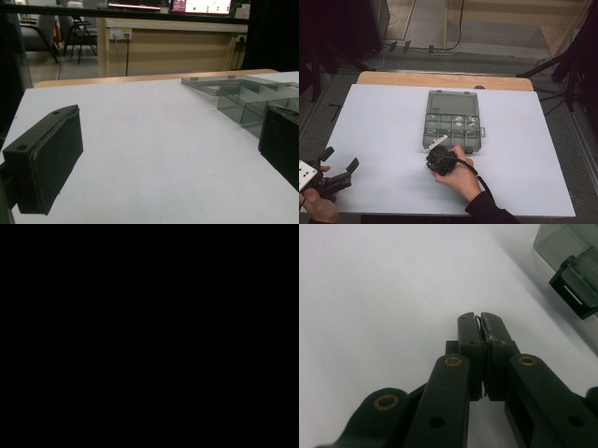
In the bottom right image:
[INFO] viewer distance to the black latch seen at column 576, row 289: 3 inches
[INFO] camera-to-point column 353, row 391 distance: 5 inches
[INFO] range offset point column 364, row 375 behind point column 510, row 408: 2 inches
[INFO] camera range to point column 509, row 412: 3 inches
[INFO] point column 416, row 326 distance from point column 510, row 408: 3 inches
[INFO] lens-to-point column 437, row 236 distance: 5 inches
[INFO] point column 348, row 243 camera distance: 5 inches
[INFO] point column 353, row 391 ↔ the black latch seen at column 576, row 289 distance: 5 inches
